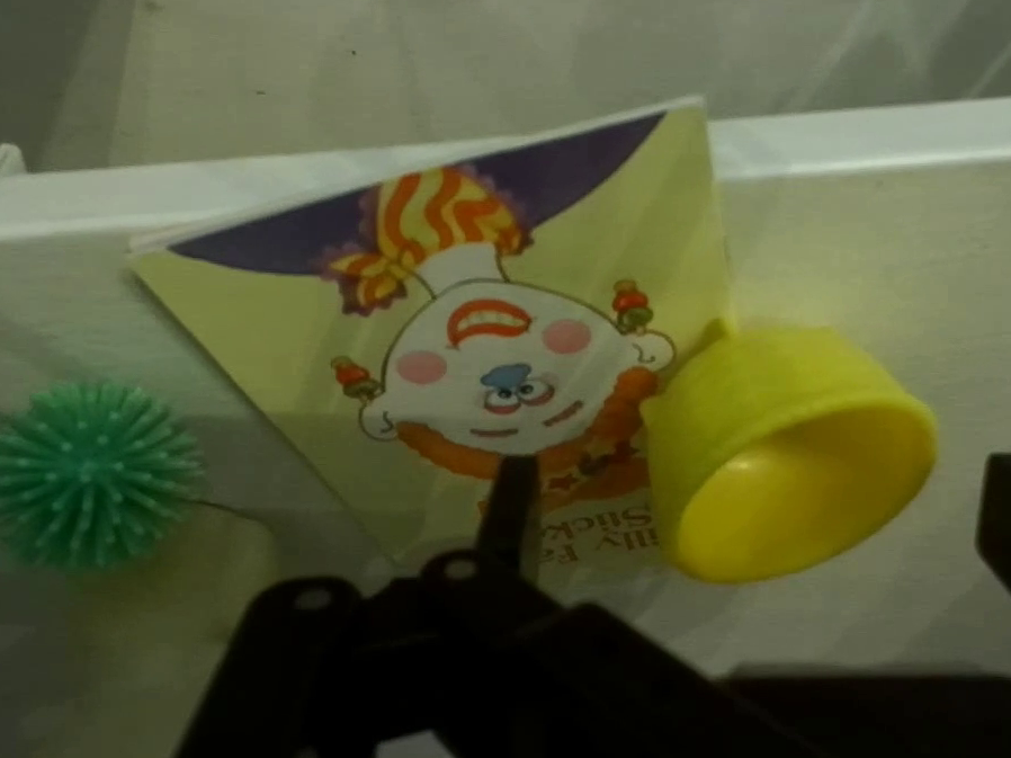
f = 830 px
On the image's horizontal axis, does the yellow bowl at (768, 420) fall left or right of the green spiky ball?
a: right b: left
a
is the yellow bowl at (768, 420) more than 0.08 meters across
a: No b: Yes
a
